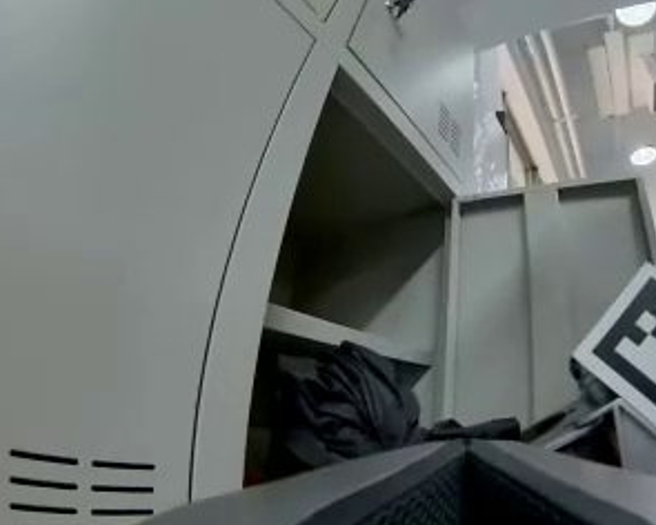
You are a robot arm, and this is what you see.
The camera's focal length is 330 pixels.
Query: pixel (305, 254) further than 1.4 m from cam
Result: No.
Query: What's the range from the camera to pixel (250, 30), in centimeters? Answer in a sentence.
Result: Seen from the camera, pixel (250, 30) lies at a depth of 23.4 cm.
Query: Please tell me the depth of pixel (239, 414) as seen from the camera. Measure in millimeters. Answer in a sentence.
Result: In this image, the depth of pixel (239, 414) is roughly 191 mm.
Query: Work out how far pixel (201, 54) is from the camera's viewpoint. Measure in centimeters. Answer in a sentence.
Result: The camera sees pixel (201, 54) at a depth of 20.7 cm.
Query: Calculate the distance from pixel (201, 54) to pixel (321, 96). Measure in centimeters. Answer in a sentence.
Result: Measured in 3D, the distance from pixel (201, 54) to pixel (321, 96) is 10.3 cm.
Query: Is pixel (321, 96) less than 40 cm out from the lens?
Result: Yes.
